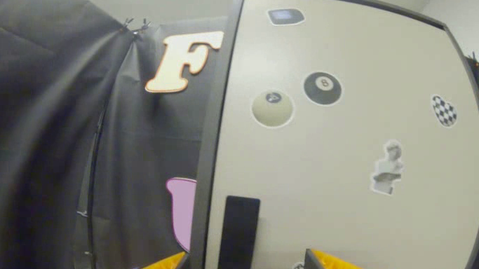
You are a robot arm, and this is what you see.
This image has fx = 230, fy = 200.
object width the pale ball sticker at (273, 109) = 4 cm
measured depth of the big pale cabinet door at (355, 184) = 20 cm
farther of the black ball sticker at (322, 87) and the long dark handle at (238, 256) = the black ball sticker
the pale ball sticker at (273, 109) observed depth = 22 cm
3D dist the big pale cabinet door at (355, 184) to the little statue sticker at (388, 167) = 4 cm
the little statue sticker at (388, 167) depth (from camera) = 20 cm
